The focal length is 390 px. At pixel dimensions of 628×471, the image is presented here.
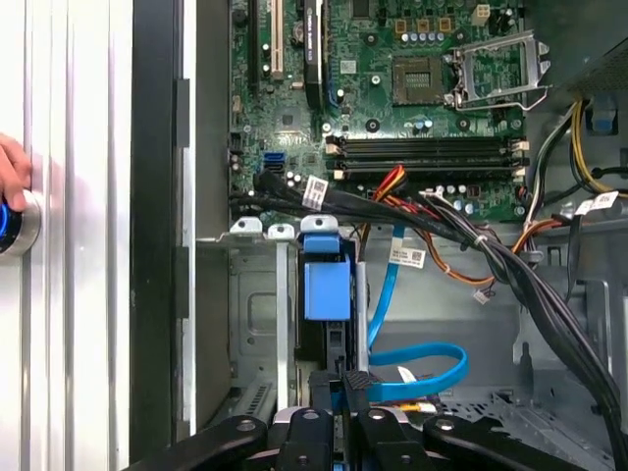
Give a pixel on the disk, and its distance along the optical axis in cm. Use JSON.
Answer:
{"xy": [326, 288], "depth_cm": 18.0}

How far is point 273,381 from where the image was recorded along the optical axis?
1.067 feet

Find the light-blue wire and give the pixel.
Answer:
(420, 390)

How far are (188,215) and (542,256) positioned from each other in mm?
250

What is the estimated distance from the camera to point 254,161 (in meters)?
0.325

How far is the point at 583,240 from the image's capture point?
24.3cm

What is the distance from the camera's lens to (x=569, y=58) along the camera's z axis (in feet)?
0.887

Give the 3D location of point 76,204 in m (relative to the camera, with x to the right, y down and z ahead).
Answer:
(-0.214, -0.032, 0.350)

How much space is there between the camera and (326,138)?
0.308 metres

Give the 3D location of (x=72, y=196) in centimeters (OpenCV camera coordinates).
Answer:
(-21.7, -3.9, 35.1)

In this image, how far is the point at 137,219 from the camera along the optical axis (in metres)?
0.168

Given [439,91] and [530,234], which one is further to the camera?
[439,91]

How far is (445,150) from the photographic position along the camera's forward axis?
0.312m

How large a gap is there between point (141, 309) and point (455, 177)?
24.8cm

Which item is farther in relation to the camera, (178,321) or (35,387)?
(35,387)

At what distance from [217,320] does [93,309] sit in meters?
0.136

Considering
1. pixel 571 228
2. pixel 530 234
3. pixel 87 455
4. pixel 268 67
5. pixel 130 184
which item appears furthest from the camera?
pixel 87 455

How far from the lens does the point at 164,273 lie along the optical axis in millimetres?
166

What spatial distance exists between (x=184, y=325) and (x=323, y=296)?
6.3cm
